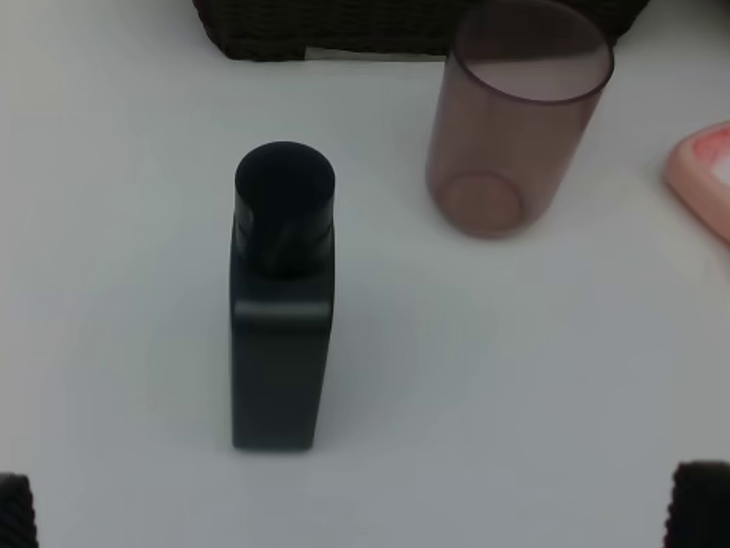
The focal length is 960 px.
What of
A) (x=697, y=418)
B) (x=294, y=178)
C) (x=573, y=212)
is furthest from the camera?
(x=573, y=212)

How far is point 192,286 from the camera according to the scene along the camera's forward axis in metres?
0.440

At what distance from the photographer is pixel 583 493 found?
40.2 centimetres

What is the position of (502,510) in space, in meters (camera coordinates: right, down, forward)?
(0.055, 0.095, 0.393)

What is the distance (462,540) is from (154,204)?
214 mm

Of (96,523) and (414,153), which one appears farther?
(414,153)

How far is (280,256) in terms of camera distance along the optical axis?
28.6 centimetres

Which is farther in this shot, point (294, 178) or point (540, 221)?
point (540, 221)

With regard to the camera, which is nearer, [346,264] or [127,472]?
[127,472]

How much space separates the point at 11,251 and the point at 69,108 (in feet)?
0.310

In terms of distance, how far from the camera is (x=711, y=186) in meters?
0.473

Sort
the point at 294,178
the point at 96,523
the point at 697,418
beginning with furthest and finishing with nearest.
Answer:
the point at 697,418, the point at 96,523, the point at 294,178

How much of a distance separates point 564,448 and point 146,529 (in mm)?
175

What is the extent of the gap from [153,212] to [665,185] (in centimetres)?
26.4

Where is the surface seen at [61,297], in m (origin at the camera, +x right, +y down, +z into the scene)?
(-0.136, 0.011, 0.428)

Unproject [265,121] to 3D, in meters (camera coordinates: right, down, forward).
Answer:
(-0.052, -0.081, 0.507)

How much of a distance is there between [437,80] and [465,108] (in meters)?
0.141

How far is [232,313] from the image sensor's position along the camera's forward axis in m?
0.297

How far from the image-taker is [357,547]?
1.236ft

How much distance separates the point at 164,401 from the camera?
1.327 feet

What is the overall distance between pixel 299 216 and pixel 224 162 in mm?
222

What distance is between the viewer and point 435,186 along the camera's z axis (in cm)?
46.6

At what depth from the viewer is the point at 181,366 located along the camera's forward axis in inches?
16.34
